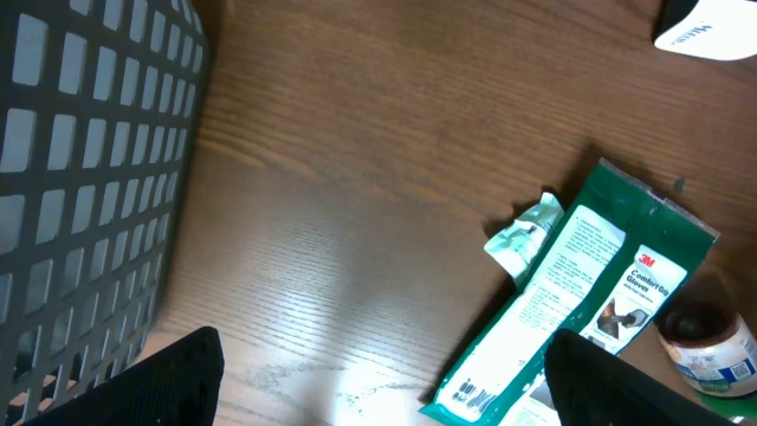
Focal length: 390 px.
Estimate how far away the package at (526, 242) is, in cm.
36.6
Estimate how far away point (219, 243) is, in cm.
38.0
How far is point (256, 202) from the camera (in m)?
0.38
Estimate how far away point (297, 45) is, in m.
0.35
